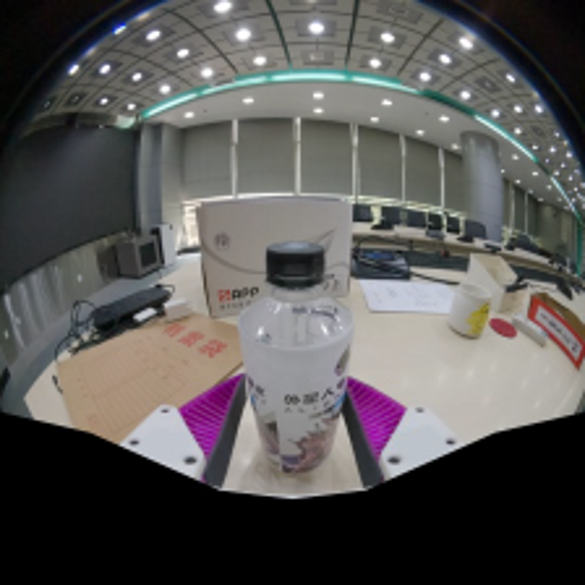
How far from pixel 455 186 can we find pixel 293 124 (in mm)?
4719

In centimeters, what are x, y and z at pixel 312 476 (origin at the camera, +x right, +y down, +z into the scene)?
(1.6, 16.6, 15.2)

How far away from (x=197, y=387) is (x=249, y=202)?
31.0cm

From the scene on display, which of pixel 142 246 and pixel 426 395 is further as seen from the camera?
pixel 142 246

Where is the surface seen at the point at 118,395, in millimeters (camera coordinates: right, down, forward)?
(-237, 141, 211)

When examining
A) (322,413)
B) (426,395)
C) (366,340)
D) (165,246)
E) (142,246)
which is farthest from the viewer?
(165,246)

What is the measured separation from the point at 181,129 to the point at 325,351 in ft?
18.735

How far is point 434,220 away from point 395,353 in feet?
19.360

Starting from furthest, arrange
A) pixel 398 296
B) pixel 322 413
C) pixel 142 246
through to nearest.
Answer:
pixel 142 246 → pixel 398 296 → pixel 322 413

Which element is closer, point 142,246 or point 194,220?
point 142,246

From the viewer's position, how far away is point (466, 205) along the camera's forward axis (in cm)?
342.7

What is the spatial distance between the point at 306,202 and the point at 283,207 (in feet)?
0.157

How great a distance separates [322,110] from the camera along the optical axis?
11.665ft

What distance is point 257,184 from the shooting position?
457.2cm

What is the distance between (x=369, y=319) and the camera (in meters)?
0.425

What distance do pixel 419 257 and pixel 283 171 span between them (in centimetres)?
387.2

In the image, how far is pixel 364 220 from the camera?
15.796ft

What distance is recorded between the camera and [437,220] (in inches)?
187.43

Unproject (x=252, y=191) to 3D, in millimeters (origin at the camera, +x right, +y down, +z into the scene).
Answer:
(-920, -2179, 4626)

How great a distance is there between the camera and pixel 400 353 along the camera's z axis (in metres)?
0.320

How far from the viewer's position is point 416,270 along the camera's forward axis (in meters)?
0.752

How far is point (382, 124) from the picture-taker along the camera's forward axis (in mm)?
3857

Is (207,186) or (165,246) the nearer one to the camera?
(165,246)
